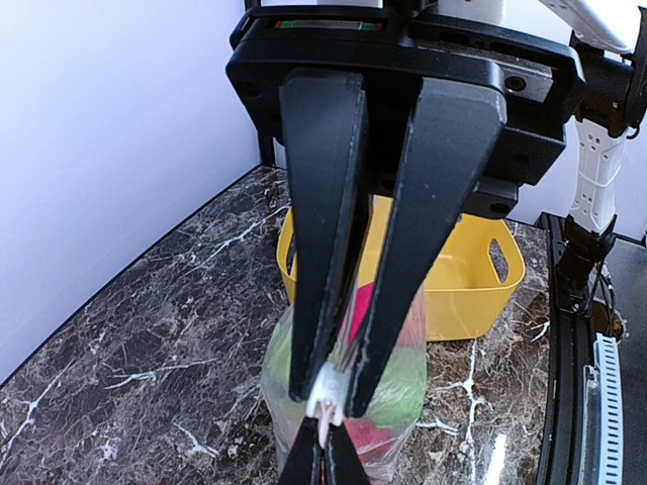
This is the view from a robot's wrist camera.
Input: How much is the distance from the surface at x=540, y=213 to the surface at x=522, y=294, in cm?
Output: 31.0 cm
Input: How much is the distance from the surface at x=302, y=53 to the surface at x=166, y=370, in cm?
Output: 44.8 cm
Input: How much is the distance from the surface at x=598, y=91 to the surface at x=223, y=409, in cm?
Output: 54.6 cm
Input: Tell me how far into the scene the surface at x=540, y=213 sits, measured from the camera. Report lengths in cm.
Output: 68.5 cm
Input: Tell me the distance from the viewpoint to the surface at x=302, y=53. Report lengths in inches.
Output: 3.0 in
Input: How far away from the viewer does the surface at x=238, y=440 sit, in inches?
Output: 13.5 in
